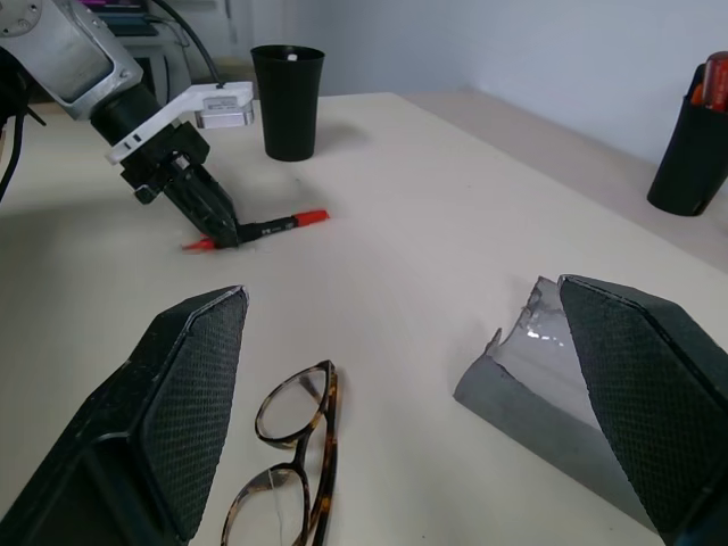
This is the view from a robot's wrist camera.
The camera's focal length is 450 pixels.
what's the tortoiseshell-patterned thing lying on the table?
a pair of glasses
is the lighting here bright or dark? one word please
bright
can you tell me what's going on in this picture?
a robot arm is touching a red and black marker on a white table, with glasses, a torn grey packet and two black cups nearby, seen from between two dark gripper fingers.
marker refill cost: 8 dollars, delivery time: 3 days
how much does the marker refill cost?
8 dollars
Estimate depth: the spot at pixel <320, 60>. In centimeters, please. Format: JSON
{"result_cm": 48.0}
